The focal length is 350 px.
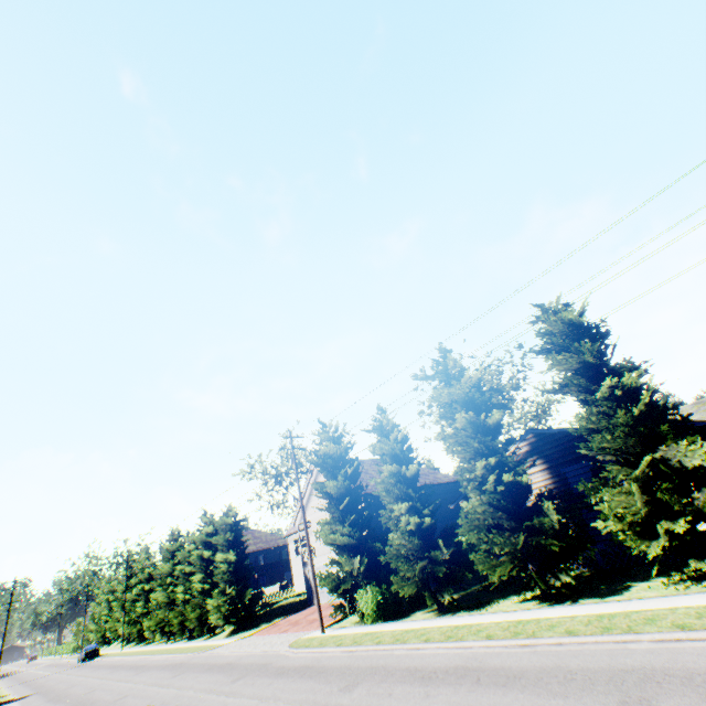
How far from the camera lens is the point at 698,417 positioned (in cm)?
2273

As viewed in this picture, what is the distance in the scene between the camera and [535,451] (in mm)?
18609

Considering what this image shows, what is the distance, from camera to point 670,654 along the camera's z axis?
7.45 m

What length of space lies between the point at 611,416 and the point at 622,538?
4621mm

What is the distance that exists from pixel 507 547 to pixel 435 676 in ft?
18.4

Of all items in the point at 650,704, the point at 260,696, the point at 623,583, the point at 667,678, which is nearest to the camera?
the point at 650,704

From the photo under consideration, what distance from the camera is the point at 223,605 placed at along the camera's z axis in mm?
31219

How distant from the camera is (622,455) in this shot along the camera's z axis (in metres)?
12.5

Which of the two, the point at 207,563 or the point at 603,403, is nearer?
the point at 603,403

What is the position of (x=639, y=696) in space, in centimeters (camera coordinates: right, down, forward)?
(513, 616, 633)

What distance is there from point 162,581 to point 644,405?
5183cm

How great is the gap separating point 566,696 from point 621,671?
142 cm

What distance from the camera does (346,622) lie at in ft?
70.5

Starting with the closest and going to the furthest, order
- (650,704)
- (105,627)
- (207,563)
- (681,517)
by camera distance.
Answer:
(650,704) → (681,517) → (207,563) → (105,627)

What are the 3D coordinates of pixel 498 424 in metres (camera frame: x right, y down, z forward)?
(6.79, 3.33, 16.52)

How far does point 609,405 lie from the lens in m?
12.8

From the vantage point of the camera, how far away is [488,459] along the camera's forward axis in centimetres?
1565

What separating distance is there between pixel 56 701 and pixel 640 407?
1476 inches

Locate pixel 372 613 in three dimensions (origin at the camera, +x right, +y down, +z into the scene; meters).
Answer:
(1.01, 13.64, 18.45)

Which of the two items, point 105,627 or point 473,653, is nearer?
point 473,653

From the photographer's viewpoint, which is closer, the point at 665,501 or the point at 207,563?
the point at 665,501

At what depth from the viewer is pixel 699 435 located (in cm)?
2231

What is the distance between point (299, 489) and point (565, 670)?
57.8 ft
